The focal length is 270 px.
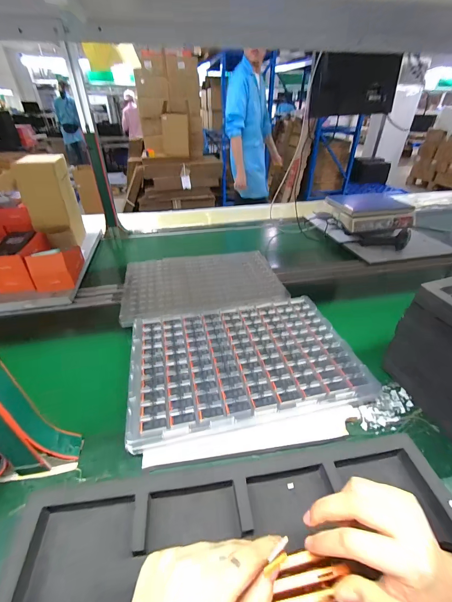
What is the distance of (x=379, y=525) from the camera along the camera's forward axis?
0.216m

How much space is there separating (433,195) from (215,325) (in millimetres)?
2010

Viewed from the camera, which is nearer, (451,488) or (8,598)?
(8,598)

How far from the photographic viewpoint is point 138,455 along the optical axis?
428 mm

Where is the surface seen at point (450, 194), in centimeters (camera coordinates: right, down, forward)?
(145.0, -68.4, 174.0)

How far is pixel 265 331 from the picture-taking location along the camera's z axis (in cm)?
62.6

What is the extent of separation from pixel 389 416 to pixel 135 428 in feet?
1.499

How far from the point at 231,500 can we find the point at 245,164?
2242 millimetres

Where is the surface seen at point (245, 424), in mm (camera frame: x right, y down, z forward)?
(32, 203, 446)

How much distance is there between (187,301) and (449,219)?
1.442m

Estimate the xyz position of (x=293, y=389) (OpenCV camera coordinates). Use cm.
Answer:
(12.5, 16.3, 49.7)

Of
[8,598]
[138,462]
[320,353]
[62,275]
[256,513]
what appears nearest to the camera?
[8,598]

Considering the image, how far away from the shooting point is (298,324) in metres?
0.649

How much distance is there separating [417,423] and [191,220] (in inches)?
57.87

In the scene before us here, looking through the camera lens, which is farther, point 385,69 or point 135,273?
point 385,69

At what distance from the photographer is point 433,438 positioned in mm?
471

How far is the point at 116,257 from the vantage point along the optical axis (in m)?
1.279

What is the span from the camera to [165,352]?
569 mm

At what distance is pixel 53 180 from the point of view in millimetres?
892

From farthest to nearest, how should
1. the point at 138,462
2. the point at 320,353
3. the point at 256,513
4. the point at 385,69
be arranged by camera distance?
the point at 385,69
the point at 320,353
the point at 138,462
the point at 256,513

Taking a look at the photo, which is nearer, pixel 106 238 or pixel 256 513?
pixel 256 513

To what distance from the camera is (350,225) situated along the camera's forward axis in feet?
3.690

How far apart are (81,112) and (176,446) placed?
1.111 metres
